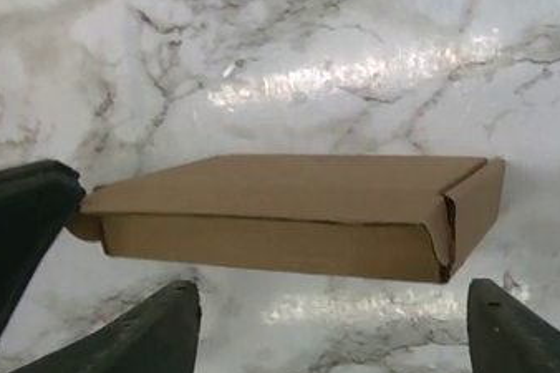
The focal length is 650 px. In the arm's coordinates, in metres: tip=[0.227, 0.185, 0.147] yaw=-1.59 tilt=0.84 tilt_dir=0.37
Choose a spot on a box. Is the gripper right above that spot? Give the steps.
Box: at (373, 216)
Spot straight below the gripper: (397, 261)
Error right in the image ~ -0.005 m
Error up in the image ~ 0.014 m
Image right, in the arm's axes = (cos(yaw), sin(yaw)) = (cos(-1.59), sin(-1.59)) = (-0.019, -1.000)
Image up, in the arm's axes = (-sin(yaw), cos(yaw)) = (1.000, -0.019)
Move = error right * image right + error up * image up = -0.005 * (-0.019, -1.000) + 0.014 * (1.000, -0.019) = (0.014, 0.005) m
New position = tip + move = (0.227, 0.185) + (0.014, 0.005) = (0.241, 0.190) m
Length of the move = sqrt(0.014**2 + 0.005**2) = 0.015 m
Lined up (within 0.02 m)? 0.015 < 0.02, so yes
